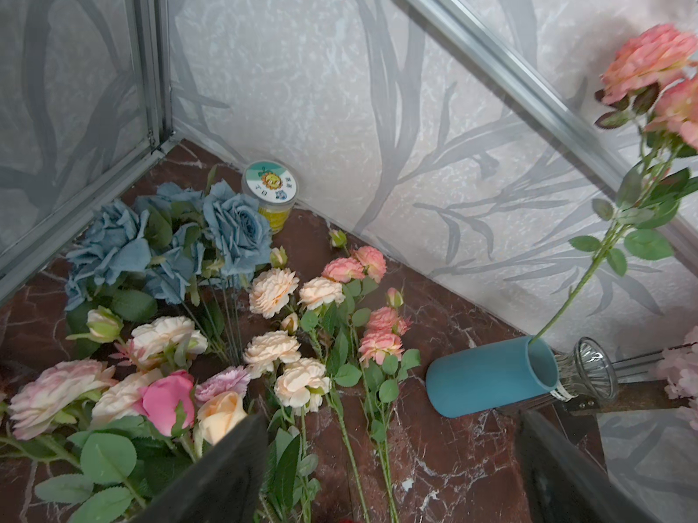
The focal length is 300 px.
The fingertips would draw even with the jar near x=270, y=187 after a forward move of 39.8 cm.
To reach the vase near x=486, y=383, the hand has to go right.
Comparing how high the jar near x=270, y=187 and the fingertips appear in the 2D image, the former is higher.
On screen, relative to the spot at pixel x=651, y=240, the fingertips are lower.
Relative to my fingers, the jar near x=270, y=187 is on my left.
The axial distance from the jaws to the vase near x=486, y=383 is 25.4 cm.
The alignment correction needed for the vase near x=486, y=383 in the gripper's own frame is 14.3 cm right and 26.3 cm down.
